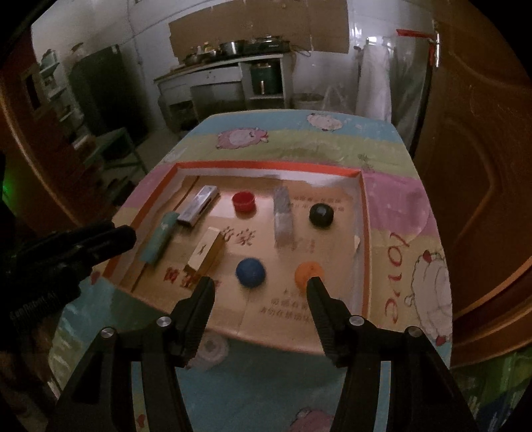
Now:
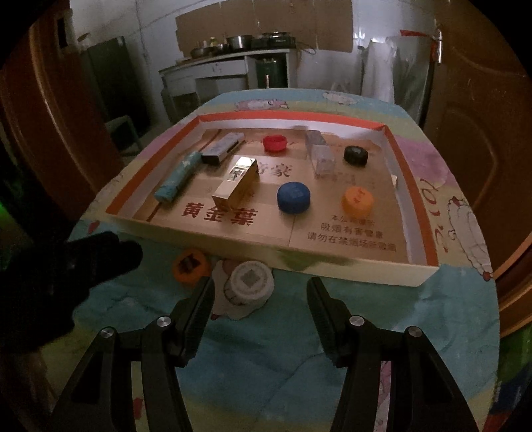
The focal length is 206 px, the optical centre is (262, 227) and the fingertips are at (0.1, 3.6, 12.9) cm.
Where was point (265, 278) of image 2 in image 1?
[220, 347]
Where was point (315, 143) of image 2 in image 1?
[277, 208]
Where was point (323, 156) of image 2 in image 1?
[281, 227]
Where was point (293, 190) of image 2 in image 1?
[248, 268]
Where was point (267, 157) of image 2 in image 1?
[235, 219]
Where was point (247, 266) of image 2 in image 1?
[208, 335]
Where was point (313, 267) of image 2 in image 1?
[258, 340]
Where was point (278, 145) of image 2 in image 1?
[245, 205]
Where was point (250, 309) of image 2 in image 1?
[211, 365]
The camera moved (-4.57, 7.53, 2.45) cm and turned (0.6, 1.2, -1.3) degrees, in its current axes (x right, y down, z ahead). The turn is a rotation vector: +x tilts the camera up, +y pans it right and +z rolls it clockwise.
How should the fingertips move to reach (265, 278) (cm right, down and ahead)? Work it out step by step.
In image 1: (220, 347)
Lens distortion: too large to triangulate
Estimated depth ≈ 13.4 cm
Right of the camera = (x - centre x) · depth / focal length = (265 - 262) · 13.4 / 206 = 0.2 cm
Down from the camera = (y - centre y) · depth / focal length = (278 - 227) · 13.4 / 206 = 3.3 cm
Offset = (right, down, depth) - fingertips = (0.2, 3.3, 13.4) - (0.1, 3.6, 12.9) = (0.1, -0.3, 0.5) cm
Is that point where the fingertips would close? maybe
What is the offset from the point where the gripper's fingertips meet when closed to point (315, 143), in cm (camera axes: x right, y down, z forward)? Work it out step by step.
In image 1: (277, 208)
Lens distortion: too large to triangulate
Estimated depth ≈ 21.2 cm
Right of the camera ≈ 5.9 cm
Down from the camera ≈ -9.5 cm
Offset = (right, down, depth) - fingertips = (5.9, -9.5, 21.2) - (0.1, 3.6, 12.9) = (5.8, -13.1, 8.3) cm
Is that point where the fingertips would close? no
